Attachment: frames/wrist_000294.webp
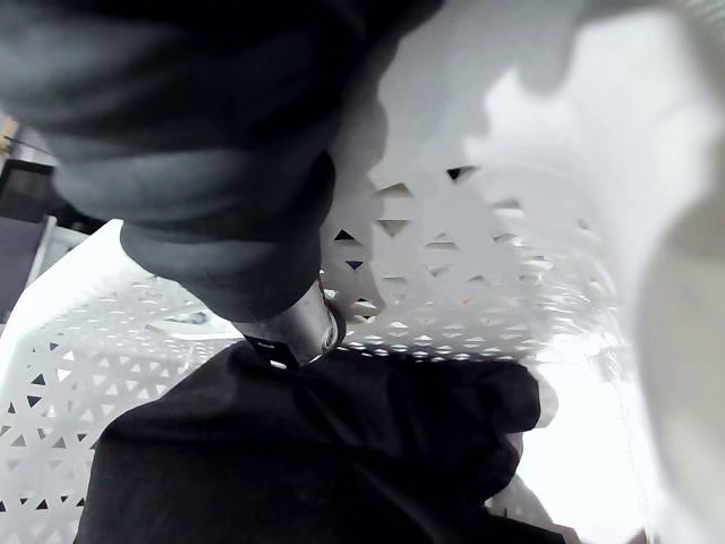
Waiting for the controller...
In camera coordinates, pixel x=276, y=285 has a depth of 3.3 inches.
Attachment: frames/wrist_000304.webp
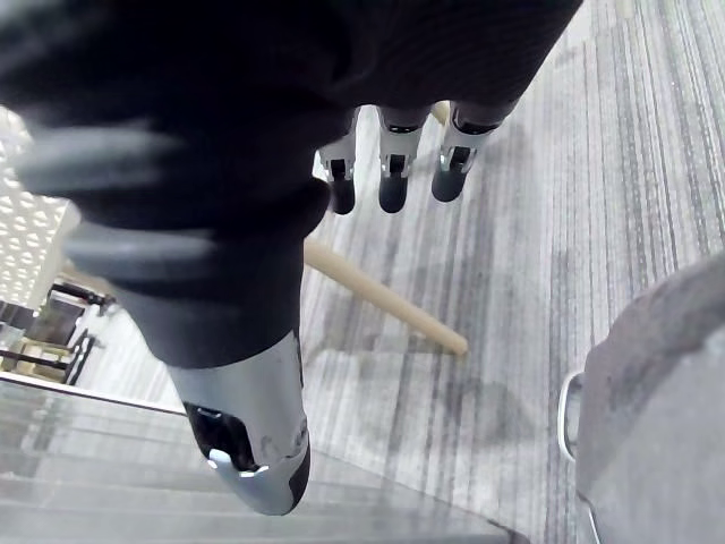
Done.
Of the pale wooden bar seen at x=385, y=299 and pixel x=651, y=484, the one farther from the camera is the pale wooden bar seen at x=385, y=299.
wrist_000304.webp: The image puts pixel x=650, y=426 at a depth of 5.9 inches.
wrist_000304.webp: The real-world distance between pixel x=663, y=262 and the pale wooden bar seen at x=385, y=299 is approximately 11.0 inches.
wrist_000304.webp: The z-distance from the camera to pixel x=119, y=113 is 1.5 inches.
